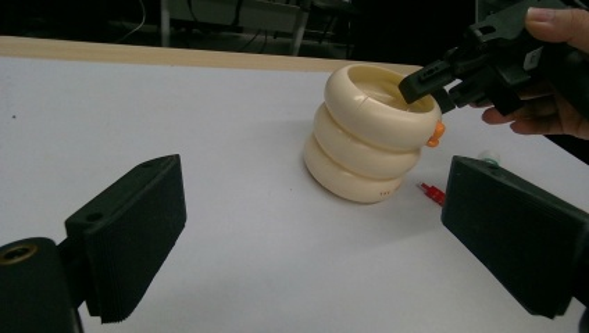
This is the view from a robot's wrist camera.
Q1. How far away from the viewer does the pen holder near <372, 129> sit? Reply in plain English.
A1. Measured from the camera, the pen holder near <372, 129> is 22.9 cm away.

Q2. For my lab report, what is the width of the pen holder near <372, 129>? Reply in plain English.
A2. The width of the pen holder near <372, 129> is 9.4 cm.

